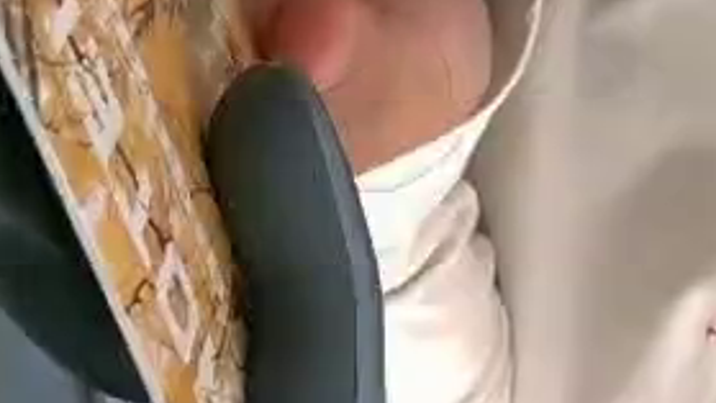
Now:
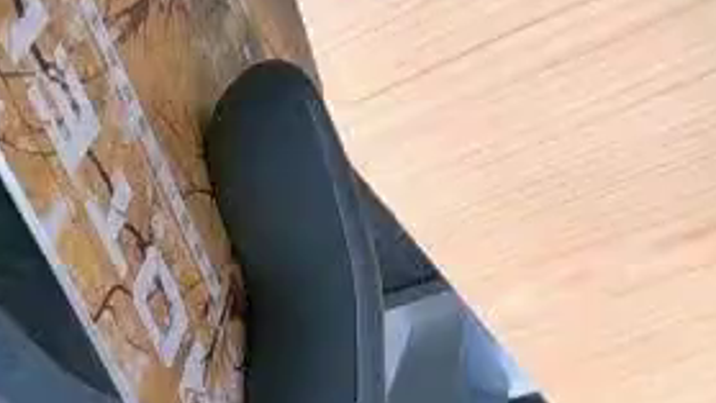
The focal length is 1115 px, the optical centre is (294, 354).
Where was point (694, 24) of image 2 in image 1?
out of view
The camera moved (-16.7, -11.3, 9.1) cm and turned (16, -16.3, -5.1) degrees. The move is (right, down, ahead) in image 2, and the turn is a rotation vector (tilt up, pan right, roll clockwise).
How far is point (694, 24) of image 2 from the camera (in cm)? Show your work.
Match in image 1: out of view, so can't triangulate
Depth: about 27.2 cm
